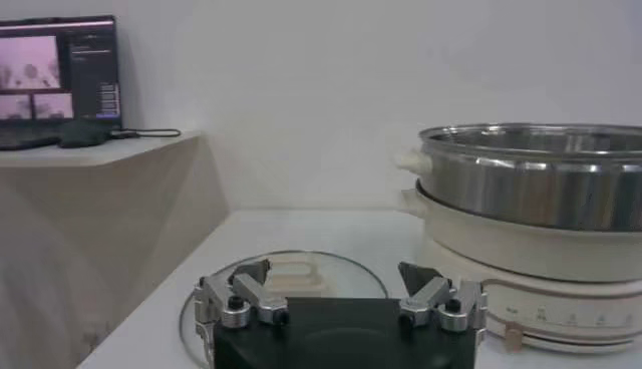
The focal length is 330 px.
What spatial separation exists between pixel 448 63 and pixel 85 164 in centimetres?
70.6

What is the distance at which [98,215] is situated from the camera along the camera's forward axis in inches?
35.08

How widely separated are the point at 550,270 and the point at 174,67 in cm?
81.7

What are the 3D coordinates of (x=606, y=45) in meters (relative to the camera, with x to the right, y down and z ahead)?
(0.574, -0.284, 0.662)

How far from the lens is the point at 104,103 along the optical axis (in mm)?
767

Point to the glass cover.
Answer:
(291, 272)

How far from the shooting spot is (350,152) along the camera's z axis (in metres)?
0.784

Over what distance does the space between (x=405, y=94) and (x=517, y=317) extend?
516 mm

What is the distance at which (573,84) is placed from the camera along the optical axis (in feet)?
2.256

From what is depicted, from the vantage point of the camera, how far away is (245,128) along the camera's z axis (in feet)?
2.605

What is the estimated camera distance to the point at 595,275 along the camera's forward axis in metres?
0.318

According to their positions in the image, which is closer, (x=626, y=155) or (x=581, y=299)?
(x=626, y=155)

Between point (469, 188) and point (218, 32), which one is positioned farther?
point (218, 32)

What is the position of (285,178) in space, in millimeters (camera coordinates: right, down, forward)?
(-92, -17, 815)

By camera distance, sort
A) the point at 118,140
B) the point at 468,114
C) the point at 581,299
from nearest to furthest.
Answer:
the point at 581,299 → the point at 118,140 → the point at 468,114

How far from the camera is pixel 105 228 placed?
89.9 cm

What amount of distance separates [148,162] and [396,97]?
2.078 feet

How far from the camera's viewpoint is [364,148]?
77.8cm
